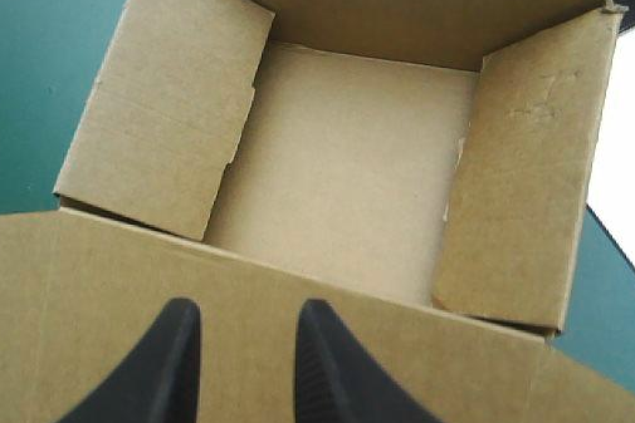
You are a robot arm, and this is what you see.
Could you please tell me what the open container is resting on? A teal-green surface
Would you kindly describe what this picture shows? An open, empty cardboard box sits on a teal-green surface, with two dark gripper fingers visible at the bottom of the view.
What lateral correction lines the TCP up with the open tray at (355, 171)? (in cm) Right 7.8 centimeters
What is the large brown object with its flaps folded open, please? A cardboard box
